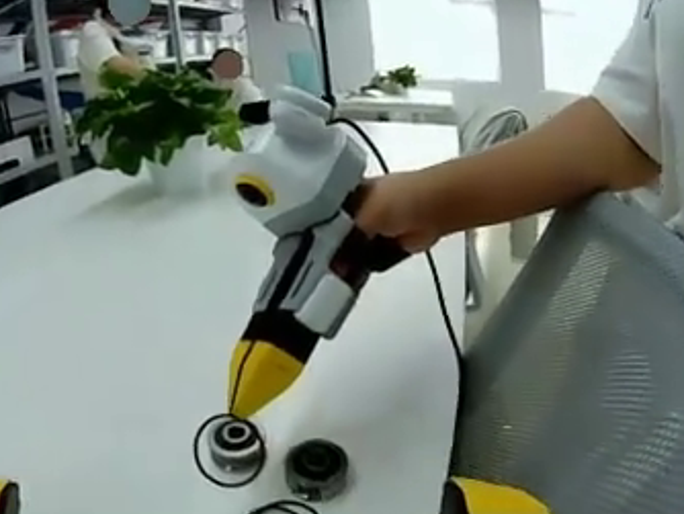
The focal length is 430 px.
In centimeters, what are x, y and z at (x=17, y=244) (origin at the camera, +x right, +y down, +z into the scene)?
(-62.0, -3.6, 66.9)

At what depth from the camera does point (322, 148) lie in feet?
0.82

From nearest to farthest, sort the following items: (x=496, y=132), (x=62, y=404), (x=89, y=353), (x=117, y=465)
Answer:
(x=117, y=465), (x=62, y=404), (x=89, y=353), (x=496, y=132)

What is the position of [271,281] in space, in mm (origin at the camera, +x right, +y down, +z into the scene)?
(-47, 16, 288)

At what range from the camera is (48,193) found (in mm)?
1032

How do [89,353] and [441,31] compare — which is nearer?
[89,353]

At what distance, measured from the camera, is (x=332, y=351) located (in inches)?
15.70

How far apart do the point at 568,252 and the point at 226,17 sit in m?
5.09

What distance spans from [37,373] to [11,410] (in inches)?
2.24

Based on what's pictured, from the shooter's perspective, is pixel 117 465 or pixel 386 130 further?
pixel 386 130

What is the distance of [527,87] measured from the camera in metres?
5.09

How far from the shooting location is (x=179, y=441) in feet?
0.94

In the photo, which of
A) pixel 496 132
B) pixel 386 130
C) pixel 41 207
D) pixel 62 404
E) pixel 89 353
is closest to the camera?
pixel 62 404

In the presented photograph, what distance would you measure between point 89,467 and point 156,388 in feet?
0.33

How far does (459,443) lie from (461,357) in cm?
9.1

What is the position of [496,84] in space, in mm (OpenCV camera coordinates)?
(2122, -2243, 5172)

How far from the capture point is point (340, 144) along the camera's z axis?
256 millimetres

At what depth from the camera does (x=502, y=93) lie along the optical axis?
5200 millimetres

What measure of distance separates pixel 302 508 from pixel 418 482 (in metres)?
0.08

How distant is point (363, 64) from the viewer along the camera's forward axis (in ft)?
17.80

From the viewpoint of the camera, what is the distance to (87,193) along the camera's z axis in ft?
3.24

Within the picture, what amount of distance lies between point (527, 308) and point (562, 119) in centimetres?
15.7

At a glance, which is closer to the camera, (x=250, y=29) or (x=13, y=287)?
(x=13, y=287)
